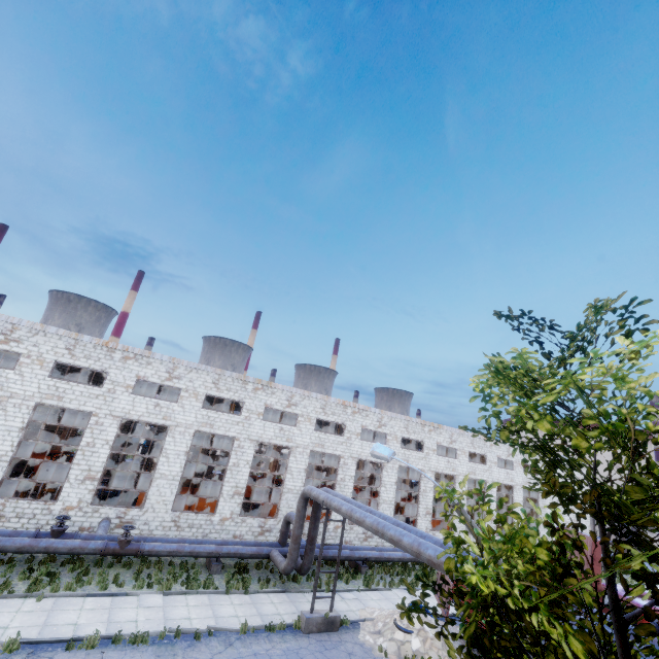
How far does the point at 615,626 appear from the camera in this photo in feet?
10.9

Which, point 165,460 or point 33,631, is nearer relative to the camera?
point 33,631

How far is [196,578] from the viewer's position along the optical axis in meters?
16.7

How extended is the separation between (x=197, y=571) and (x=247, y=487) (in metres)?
20.5

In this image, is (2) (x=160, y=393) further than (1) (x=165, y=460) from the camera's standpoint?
Yes

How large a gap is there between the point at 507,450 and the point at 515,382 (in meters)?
39.8

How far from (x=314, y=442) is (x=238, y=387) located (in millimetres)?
7637

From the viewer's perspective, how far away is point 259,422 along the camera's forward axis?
984 inches

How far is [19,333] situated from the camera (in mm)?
19500

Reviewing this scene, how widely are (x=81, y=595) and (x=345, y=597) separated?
1245 centimetres

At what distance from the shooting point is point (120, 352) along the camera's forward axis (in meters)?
21.7

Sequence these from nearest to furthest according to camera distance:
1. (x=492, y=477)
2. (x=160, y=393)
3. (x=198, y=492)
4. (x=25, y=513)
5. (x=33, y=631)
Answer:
(x=33, y=631) < (x=25, y=513) < (x=198, y=492) < (x=492, y=477) < (x=160, y=393)

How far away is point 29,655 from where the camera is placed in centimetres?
1022

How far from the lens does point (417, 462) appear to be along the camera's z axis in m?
31.1

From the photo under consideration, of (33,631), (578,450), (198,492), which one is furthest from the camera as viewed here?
(198,492)

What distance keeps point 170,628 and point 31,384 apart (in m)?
15.6

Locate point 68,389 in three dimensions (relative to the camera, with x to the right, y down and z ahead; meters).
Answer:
(-15.88, 3.66, 20.05)

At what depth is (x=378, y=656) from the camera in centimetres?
1336

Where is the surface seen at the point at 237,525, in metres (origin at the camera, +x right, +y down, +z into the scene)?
(-6.39, 13.60, 22.84)

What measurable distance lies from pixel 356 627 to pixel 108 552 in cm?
1238

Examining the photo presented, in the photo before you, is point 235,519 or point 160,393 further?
point 160,393

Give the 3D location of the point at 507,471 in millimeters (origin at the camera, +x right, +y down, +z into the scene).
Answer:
(19676, 15684, 36500)

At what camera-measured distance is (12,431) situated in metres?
18.5
